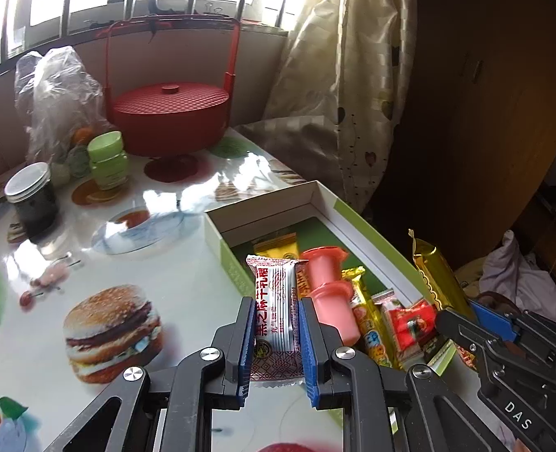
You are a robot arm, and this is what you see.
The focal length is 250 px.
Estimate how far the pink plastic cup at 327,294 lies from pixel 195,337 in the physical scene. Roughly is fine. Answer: 11 cm.
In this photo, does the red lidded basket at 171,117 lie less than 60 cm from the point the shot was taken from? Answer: Yes.
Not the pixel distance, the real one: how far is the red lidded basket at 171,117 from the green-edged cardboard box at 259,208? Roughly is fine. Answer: 20 cm.
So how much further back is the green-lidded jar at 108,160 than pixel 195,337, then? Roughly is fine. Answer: 8 cm.
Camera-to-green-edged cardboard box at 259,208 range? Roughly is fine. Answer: 27 cm.
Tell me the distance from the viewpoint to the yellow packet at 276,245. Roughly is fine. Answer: 22 cm.
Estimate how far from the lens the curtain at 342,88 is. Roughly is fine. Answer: 54 cm.
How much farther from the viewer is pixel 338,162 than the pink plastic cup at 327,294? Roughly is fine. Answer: 43 cm.
